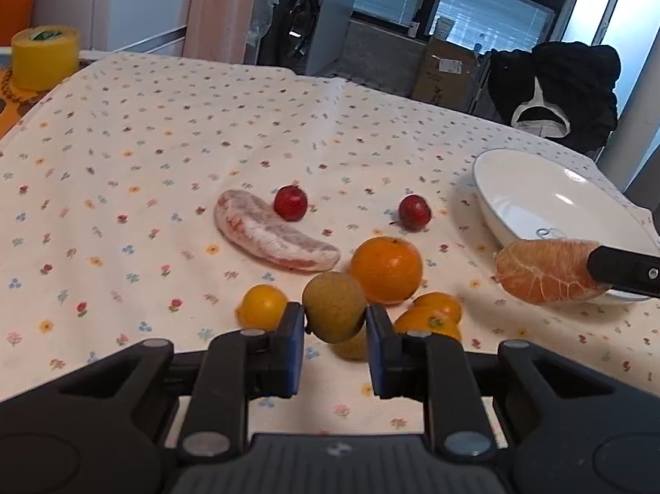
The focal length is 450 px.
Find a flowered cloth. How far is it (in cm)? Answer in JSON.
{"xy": [80, 244], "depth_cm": 22.2}
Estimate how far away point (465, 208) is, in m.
0.38
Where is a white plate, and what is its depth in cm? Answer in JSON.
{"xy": [529, 198], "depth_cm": 41.1}
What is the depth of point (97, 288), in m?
0.20
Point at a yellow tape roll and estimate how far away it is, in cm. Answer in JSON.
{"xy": [44, 52], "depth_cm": 35.9}
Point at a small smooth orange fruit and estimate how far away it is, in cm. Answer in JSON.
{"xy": [387, 266], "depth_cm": 25.5}
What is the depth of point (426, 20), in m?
2.67
